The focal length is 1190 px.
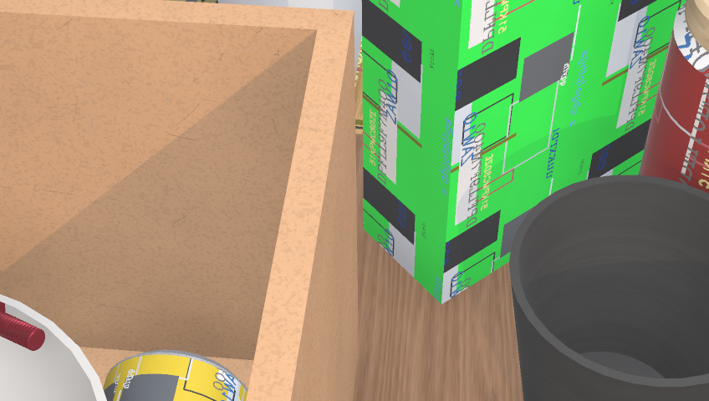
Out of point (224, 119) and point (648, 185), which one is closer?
point (224, 119)

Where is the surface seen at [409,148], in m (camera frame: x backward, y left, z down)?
(-0.447, -0.021, -0.020)

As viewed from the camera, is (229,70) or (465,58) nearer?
(229,70)

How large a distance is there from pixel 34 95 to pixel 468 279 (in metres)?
0.20

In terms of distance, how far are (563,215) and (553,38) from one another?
6.3 centimetres

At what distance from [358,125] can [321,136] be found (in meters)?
0.25

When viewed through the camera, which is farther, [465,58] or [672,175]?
[672,175]

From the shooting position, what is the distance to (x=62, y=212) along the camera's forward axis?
0.41 m

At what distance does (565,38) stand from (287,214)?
0.564 feet

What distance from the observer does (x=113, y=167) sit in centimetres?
39.3

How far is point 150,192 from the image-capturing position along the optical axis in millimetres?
400

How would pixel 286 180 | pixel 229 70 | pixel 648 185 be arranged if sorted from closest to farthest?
pixel 229 70 → pixel 286 180 → pixel 648 185

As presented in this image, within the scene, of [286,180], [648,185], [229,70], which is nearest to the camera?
[229,70]

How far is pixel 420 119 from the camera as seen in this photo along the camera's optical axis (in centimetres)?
43.0

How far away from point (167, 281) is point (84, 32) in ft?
0.38

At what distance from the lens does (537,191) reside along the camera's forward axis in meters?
0.48

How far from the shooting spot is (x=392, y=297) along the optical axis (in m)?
0.49

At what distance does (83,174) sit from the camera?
0.40 m

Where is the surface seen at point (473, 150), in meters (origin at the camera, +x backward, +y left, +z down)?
(-0.431, -0.043, -0.018)

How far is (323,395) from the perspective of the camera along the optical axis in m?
0.33

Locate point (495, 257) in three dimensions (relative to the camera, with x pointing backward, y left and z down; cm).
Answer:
(-49.2, -5.8, 2.4)

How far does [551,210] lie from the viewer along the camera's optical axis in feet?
1.34

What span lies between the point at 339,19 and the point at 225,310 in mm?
143
